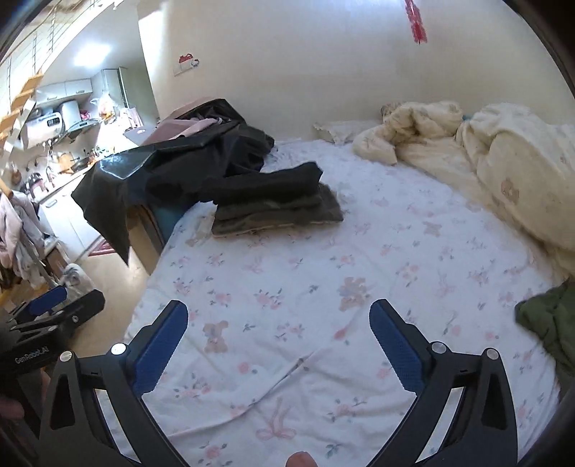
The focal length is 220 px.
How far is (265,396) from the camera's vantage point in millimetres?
235

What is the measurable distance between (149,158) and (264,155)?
0.881 m

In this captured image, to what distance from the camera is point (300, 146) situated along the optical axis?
1411 mm

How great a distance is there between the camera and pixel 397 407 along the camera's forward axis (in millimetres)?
183

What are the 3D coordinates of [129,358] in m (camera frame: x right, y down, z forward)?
(-0.056, 0.045, 0.061)

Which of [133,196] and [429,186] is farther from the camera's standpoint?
[429,186]

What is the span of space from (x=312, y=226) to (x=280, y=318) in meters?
0.286

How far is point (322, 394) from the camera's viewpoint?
227 millimetres

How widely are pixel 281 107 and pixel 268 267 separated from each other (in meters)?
1.456

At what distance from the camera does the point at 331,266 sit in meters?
0.431

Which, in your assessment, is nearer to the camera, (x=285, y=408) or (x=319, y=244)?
(x=285, y=408)

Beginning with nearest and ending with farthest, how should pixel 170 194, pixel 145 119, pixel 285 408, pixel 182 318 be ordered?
pixel 182 318 → pixel 285 408 → pixel 170 194 → pixel 145 119

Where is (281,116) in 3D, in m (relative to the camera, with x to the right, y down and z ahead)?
(0.027, -0.936, 1.506)

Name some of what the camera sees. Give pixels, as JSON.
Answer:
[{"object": "olive-green garment", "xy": [546, 323]}]

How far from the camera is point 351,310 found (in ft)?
1.099

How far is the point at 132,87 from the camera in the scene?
225.0 centimetres

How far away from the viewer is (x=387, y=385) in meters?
0.215

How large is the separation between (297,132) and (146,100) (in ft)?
8.770
